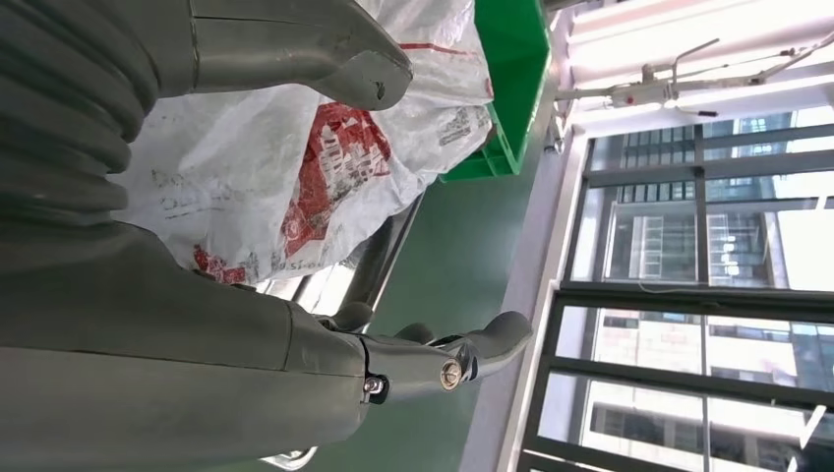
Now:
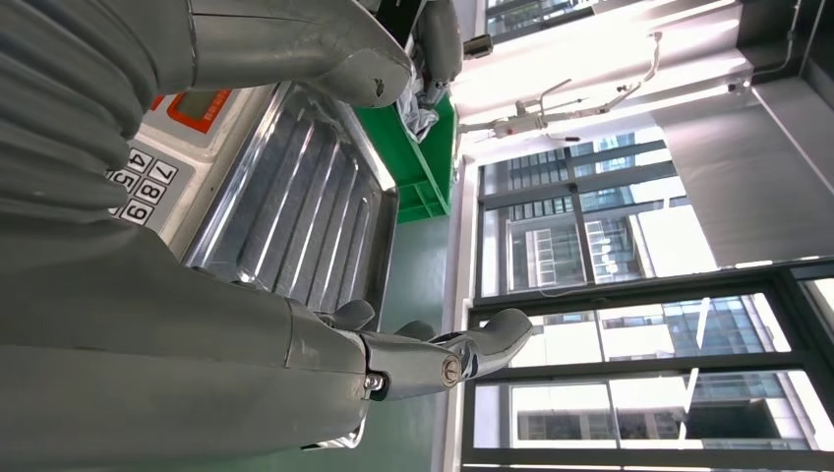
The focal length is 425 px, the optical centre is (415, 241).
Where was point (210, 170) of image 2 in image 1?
hidden
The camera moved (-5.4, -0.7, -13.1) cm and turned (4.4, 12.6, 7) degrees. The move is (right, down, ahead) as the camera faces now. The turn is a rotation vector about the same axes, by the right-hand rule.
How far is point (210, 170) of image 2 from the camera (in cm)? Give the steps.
In image 1: hidden, so can't triangulate
Depth ≈ 30.1 cm
